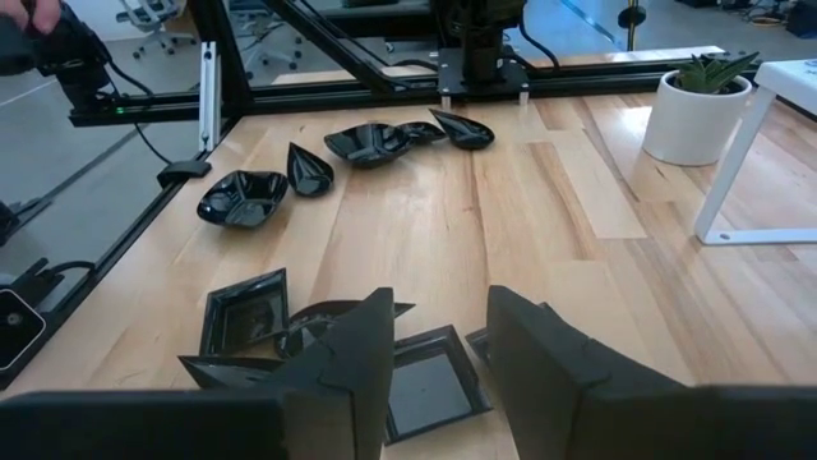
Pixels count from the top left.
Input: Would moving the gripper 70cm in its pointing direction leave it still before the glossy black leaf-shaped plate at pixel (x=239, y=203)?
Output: no
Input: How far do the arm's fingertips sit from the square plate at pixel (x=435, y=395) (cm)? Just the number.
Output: 15.9
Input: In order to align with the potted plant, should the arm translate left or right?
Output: right
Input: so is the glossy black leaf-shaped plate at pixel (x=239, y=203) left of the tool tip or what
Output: yes
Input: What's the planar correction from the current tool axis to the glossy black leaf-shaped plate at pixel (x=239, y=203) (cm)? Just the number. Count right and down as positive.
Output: [-17.4, 6.0]
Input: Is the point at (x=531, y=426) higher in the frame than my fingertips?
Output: no
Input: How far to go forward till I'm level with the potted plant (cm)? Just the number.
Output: 31.9
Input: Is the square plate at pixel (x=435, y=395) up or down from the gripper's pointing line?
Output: down
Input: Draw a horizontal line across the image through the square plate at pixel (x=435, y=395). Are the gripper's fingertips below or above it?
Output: above
